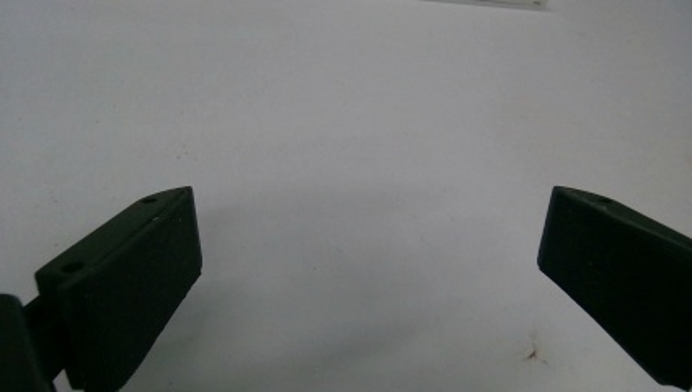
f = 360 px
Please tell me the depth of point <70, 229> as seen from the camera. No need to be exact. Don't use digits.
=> One hundred seven millimetres.
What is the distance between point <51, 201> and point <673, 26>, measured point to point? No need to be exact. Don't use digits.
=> Five hundred forty-seven millimetres.
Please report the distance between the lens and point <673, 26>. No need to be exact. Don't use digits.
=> Three hundred seventy-seven millimetres.
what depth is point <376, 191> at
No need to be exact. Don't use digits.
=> One hundred forty-six millimetres.
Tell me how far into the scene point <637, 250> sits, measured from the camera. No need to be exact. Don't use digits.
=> Seventy millimetres.
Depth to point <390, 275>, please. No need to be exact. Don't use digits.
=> One hundred twenty-seven millimetres.
